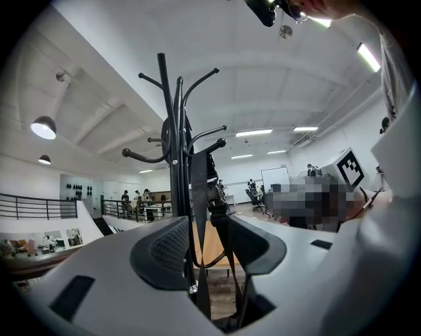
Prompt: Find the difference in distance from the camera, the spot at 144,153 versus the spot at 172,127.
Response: The distance from the camera to the spot at 144,153 exceeds that to the spot at 172,127 by 4.01 m.

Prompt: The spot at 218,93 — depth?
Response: As far as I can tell, the spot at 218,93 is 2.29 m from the camera.

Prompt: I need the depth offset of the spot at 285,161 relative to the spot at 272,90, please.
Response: From the camera, the spot at 285,161 is more distant than the spot at 272,90 by 3.17 m.

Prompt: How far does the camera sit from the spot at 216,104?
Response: The camera is separated from the spot at 216,104 by 2.64 m.

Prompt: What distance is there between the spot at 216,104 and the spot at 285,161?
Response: The vector from the spot at 216,104 to the spot at 285,161 has a length of 5.43 m.

